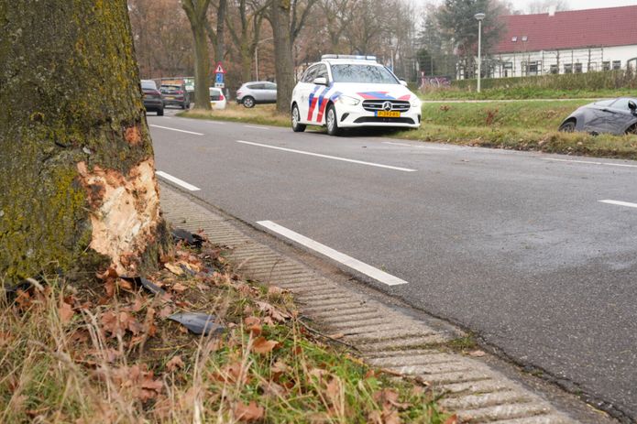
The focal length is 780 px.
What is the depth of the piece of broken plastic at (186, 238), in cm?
544.9
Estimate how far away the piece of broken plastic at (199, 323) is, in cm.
326.8
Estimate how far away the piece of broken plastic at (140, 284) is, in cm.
360.5
